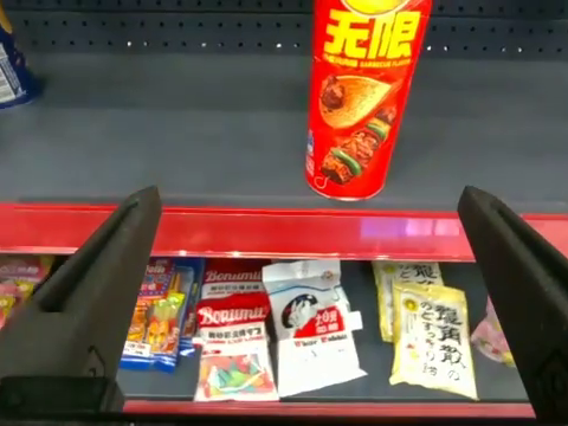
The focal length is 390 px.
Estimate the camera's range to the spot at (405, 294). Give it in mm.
684 millimeters or so.
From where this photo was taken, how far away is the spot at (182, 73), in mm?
I'd say 469 millimeters.
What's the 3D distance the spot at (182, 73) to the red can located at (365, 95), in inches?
Roughly 11.9 inches.
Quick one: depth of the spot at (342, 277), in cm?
The depth is 73.3 centimeters.
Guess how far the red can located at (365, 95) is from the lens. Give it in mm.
239 millimeters, roughly.
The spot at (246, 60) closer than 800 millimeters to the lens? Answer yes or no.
yes
